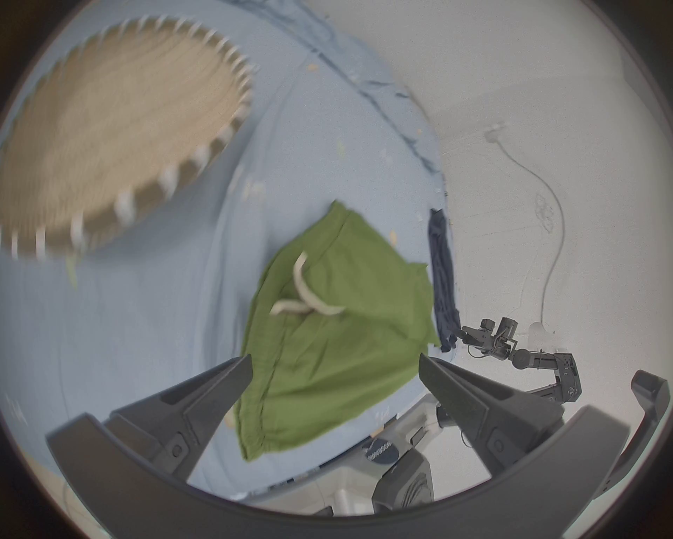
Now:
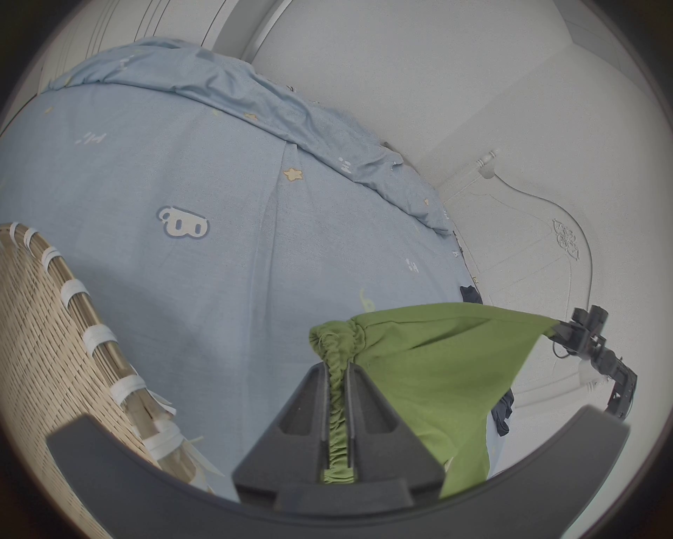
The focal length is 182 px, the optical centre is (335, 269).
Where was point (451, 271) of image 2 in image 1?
[427, 195]
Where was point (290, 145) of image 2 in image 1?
[315, 52]
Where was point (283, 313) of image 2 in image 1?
[290, 114]
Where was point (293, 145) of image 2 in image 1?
[317, 53]
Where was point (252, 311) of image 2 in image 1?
[275, 104]
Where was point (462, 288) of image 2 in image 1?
[432, 210]
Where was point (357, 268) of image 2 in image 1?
[341, 125]
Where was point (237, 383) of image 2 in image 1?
[259, 122]
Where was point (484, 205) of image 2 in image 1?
[479, 163]
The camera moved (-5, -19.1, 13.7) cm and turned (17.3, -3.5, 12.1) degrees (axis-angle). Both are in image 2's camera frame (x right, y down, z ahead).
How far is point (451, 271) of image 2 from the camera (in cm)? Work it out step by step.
Same point in image 1: (427, 195)
Lens distortion: too large to triangulate
Estimated depth ≈ 59.9 cm
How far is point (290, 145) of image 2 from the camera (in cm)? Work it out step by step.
Same point in image 1: (315, 52)
Lens distortion: too large to triangulate
Estimated depth ≈ 31.9 cm
